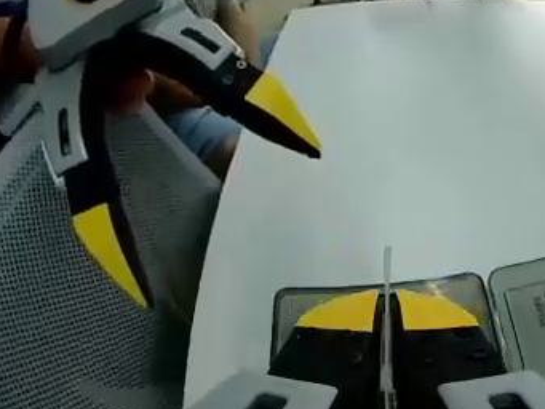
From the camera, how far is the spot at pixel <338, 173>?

298 mm

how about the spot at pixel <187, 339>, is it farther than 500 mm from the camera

no

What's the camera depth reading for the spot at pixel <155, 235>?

269 mm

